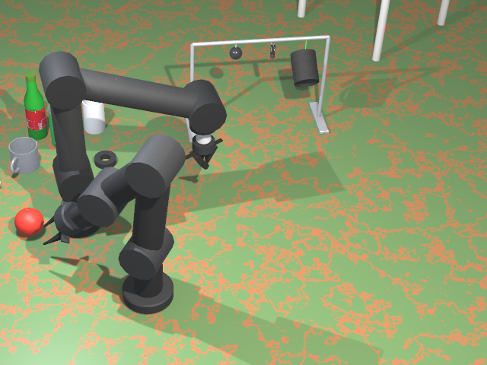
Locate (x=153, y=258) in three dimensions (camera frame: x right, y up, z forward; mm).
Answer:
(-223, -189, 2276)

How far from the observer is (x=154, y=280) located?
7.763 ft

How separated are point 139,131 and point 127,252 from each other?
30.08 inches

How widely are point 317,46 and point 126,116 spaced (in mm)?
803

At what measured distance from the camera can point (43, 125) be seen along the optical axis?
288.9 cm

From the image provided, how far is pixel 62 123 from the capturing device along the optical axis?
235.5 centimetres

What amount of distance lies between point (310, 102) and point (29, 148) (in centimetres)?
94.2

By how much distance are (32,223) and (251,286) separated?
632mm

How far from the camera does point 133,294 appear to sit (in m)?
2.41

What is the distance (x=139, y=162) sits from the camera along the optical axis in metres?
2.06

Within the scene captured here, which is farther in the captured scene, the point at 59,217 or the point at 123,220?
the point at 123,220

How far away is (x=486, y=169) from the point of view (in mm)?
2903

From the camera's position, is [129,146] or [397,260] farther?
[129,146]

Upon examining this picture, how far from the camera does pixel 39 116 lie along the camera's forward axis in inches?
112.39

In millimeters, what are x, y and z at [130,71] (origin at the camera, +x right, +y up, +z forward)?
(-394, 389, 3214)

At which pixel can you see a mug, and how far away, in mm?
(304, 68), 2847 mm

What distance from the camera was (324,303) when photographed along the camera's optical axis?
96.84 inches

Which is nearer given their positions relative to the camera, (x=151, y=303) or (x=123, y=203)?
(x=123, y=203)
